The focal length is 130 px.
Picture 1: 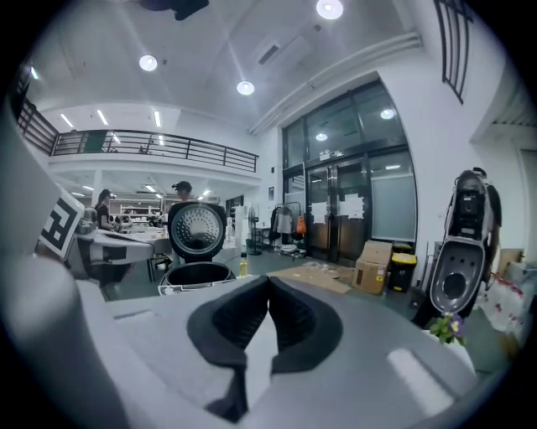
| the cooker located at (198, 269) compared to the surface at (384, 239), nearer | the cooker located at (198, 269) |
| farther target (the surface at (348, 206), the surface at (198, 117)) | the surface at (198, 117) |
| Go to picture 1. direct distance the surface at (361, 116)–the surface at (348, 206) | 2.3 meters |
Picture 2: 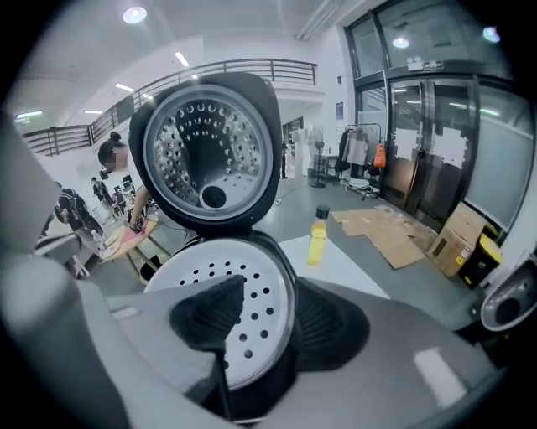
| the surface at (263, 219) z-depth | 2.1 meters |
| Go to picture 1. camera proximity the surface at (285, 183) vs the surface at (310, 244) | the surface at (310, 244) |
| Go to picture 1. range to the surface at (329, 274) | 2.3 meters |
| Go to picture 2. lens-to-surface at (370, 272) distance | 1.0 meters |
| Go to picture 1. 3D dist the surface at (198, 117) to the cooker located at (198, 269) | 5.5 meters |
